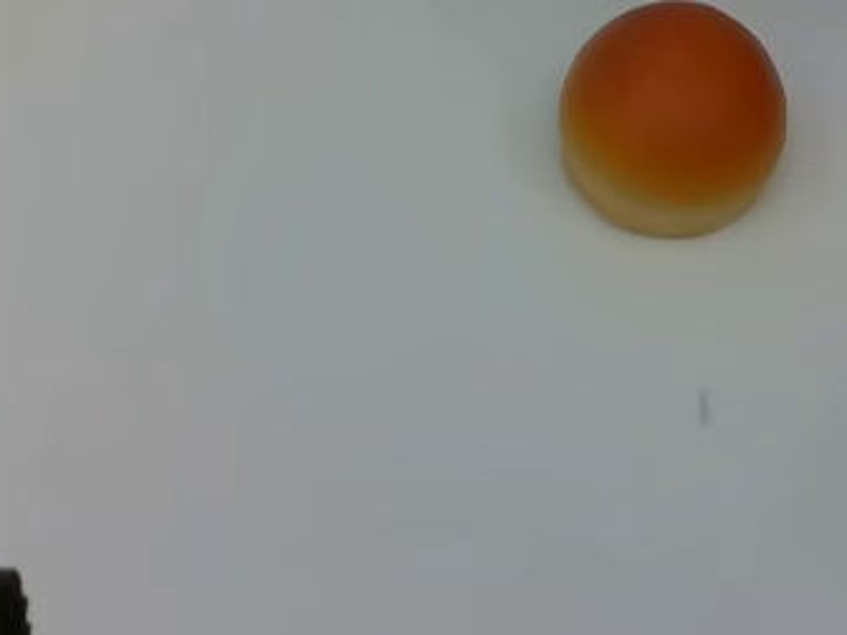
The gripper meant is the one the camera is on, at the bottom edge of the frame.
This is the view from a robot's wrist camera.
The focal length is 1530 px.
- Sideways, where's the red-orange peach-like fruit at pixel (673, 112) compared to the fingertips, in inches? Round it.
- Something like 2in right.
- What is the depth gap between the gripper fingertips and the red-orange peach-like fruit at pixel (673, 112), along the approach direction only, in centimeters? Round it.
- 30cm in the pointing direction.
